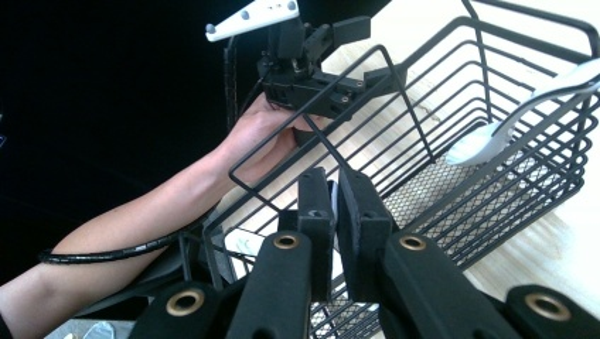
For this image, determine the depth of the surface at (239, 146). I need it in mm. Answer in JSON.
Answer: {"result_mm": 304}
i need the depth for the surface at (355, 269)
I need it in mm. Answer in JSON.
Answer: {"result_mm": 76}
Relative to the surface at (268, 276), how far back does the surface at (136, 27) sit, in mm? Answer in JSON.
Answer: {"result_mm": 774}
In this picture, how far from the camera is the surface at (590, 206), in mm? Answer in JSON.
Answer: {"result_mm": 202}
How far off is the surface at (316, 197) from whoever took this picture, in mm? Answer in JSON.
Answer: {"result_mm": 87}
So how far is the surface at (316, 197) from the surface at (45, 270), in mm? Answer in JSON.
Answer: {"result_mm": 375}
